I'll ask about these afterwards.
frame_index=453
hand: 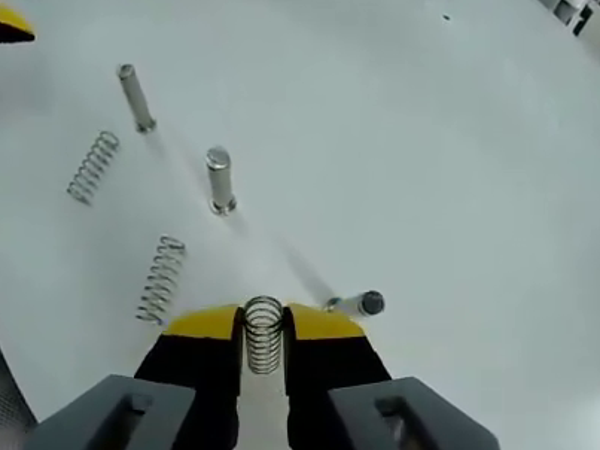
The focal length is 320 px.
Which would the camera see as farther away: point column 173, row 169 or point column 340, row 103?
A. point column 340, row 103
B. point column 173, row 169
A. point column 340, row 103
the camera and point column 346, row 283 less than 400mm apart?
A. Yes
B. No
A. Yes
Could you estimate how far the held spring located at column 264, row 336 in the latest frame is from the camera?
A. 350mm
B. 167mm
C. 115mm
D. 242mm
C. 115mm
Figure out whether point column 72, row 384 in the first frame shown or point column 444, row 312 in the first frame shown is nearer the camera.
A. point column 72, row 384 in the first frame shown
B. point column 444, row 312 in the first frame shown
A. point column 72, row 384 in the first frame shown
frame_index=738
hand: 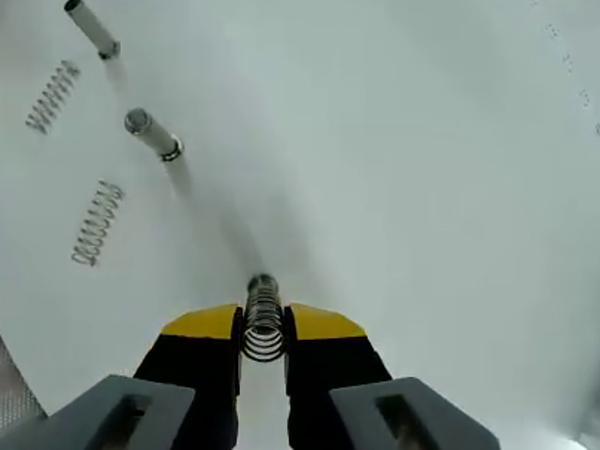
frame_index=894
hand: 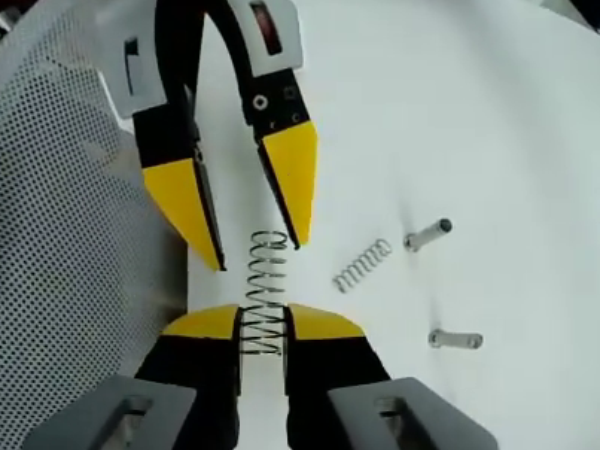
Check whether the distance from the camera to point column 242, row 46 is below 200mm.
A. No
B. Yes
B. Yes
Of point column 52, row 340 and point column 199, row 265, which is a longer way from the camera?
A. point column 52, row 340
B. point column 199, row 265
B. point column 199, row 265
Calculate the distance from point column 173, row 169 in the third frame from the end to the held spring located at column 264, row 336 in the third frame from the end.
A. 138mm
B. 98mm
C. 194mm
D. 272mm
A. 138mm
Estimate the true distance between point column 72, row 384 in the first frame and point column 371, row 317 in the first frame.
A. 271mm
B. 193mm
B. 193mm
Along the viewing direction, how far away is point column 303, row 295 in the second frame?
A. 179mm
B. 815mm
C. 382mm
A. 179mm
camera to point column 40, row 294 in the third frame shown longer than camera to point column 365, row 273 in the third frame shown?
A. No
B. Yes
A. No
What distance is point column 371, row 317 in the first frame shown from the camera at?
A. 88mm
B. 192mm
B. 192mm
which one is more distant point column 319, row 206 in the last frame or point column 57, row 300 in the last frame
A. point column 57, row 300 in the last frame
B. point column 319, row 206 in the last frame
B. point column 319, row 206 in the last frame
